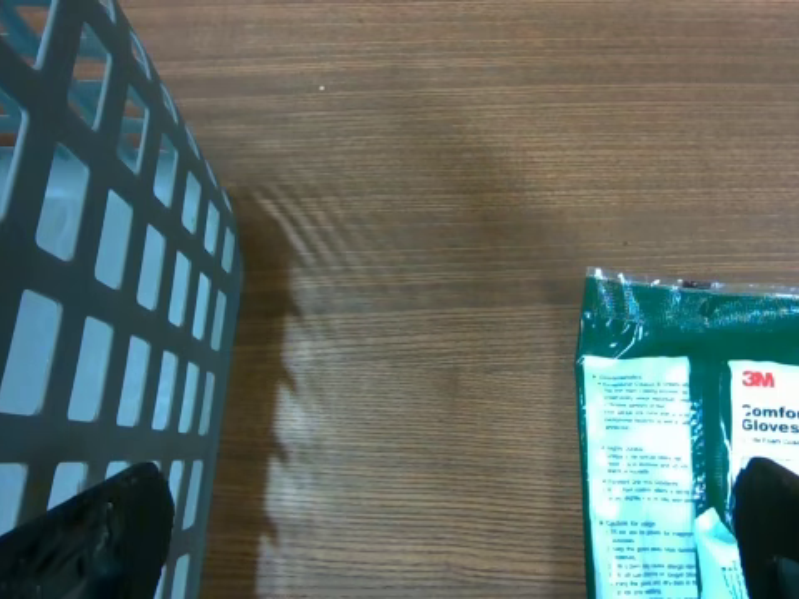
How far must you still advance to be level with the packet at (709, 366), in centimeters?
The gripper's remaining advance to be level with the packet at (709, 366) is 15.7 centimeters.
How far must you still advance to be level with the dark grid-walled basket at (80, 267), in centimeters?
The gripper's remaining advance to be level with the dark grid-walled basket at (80, 267) is 5.7 centimeters.
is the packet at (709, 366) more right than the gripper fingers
yes
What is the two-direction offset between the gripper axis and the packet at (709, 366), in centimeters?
The sideways and vertical offset from the gripper's axis to the packet at (709, 366) is 12.8 centimeters to the right and 7.6 centimeters down.
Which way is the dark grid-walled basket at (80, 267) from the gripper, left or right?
Horizontally, the dark grid-walled basket at (80, 267) is offset from the gripper to the left.
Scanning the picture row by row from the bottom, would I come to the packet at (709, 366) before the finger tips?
No.
